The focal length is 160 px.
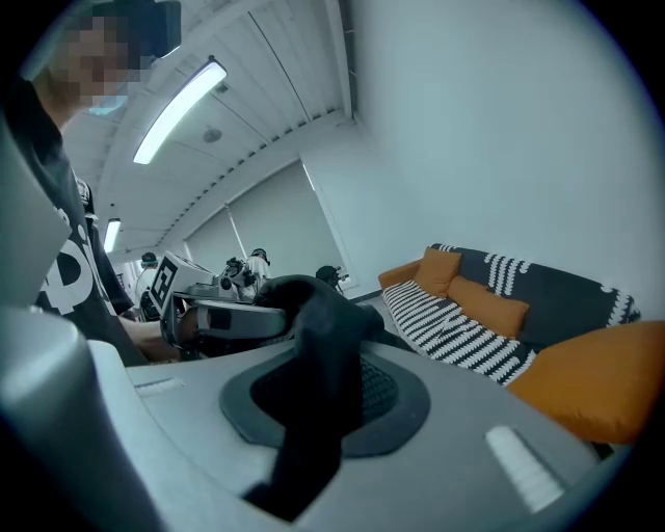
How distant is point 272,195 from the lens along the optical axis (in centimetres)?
255.5

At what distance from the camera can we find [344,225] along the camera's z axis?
229.5 centimetres

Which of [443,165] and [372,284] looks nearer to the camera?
[443,165]

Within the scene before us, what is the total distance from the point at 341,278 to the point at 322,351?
8.263 feet

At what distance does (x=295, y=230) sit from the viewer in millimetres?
2596

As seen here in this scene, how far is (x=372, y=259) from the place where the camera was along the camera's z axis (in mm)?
2292

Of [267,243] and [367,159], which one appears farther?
[267,243]

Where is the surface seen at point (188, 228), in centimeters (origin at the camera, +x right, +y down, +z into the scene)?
(-316.8, -79.7, 279.5)

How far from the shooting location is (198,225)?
9.052ft

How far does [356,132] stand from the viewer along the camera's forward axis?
6.534ft

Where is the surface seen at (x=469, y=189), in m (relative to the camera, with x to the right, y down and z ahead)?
(0.864, -0.459, 0.734)

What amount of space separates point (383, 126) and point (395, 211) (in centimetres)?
110.9

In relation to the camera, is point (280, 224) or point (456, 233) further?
point (280, 224)

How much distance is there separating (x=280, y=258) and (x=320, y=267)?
766 mm

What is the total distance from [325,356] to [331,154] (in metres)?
2.67

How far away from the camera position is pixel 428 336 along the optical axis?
747mm

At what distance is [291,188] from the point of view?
97.34 inches

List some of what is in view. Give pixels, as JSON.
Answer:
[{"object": "black strap", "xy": [309, 400]}]
